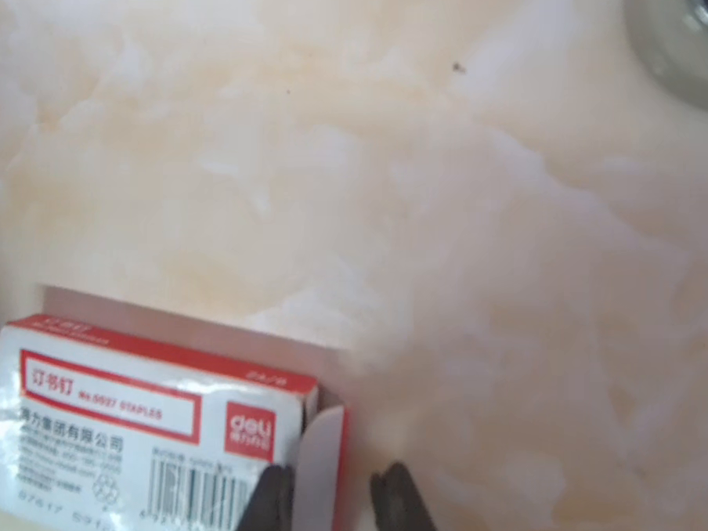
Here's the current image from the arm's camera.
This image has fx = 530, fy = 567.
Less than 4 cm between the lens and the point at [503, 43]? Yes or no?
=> No.
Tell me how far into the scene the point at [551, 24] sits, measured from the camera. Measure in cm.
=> 8.7 cm.
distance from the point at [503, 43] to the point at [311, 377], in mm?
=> 69 mm.
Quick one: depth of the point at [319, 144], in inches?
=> 3.9 in.
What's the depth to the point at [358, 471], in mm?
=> 110 mm.
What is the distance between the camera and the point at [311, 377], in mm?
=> 107 mm.
